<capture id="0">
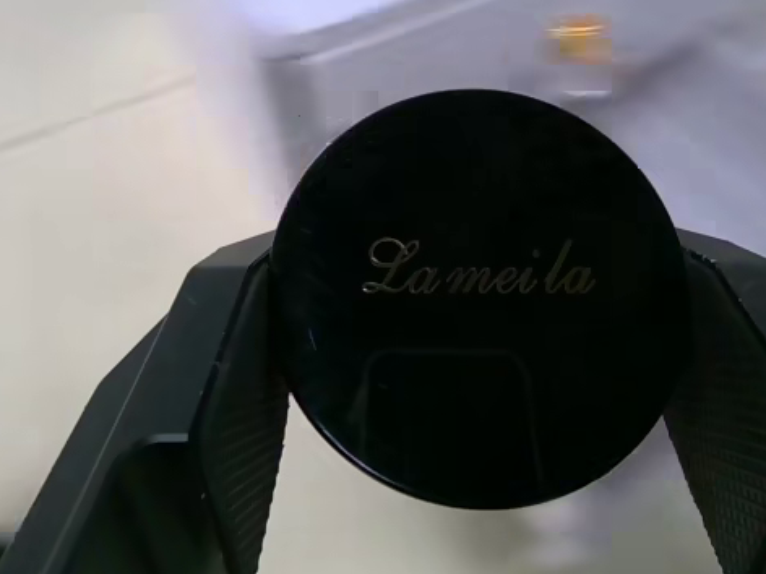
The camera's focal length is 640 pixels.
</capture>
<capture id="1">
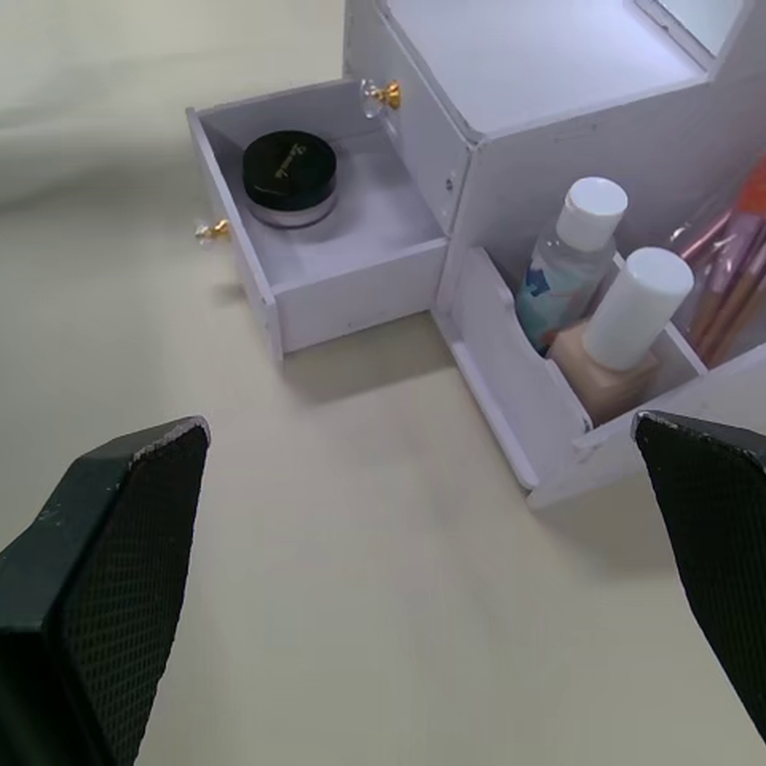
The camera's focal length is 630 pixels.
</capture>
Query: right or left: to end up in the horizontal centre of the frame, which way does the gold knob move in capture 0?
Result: Left.
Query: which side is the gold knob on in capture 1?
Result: Left.
